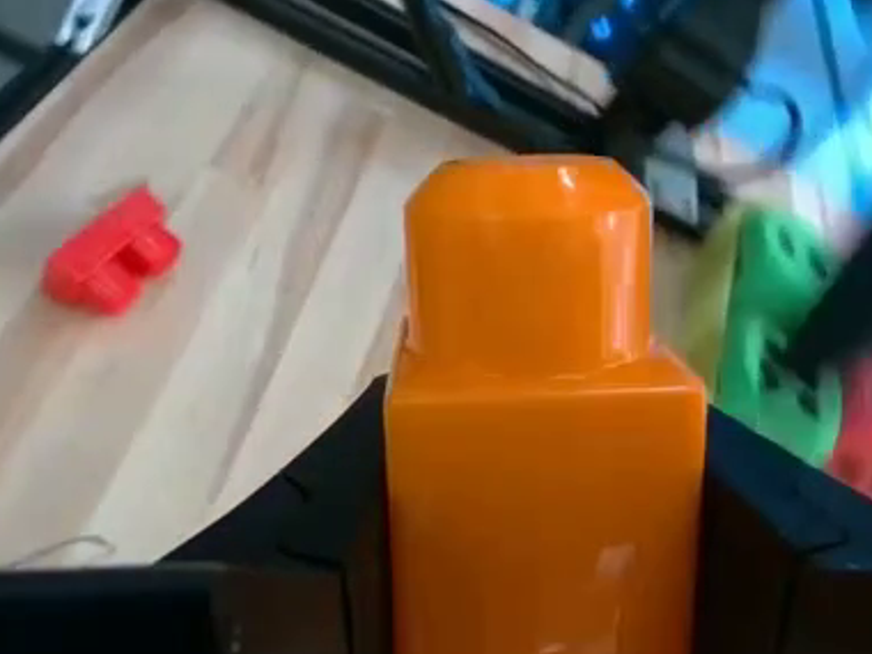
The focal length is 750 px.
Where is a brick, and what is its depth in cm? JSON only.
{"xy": [540, 340], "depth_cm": 7.4}
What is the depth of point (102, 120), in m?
0.443
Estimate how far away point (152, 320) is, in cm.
38.8
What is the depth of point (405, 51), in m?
0.580
